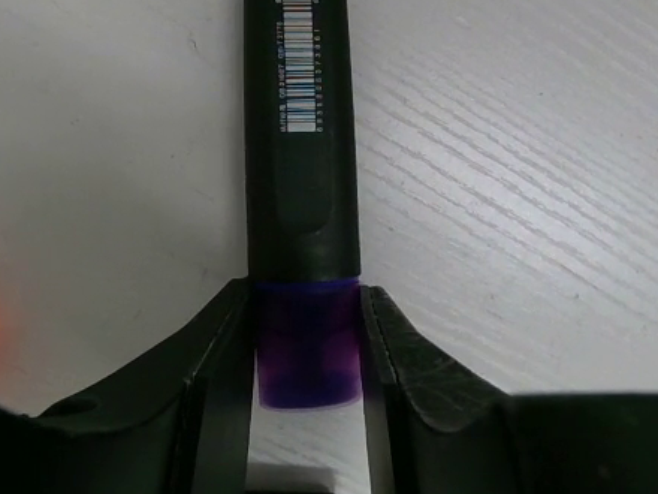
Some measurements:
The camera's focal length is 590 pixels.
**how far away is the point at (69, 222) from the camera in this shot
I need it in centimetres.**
14.8 cm

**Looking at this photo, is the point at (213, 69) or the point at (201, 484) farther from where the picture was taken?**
the point at (213, 69)

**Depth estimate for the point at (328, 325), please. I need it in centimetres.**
13.7 cm

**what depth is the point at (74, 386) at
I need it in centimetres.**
15.3 cm

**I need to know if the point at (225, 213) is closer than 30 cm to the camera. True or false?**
true

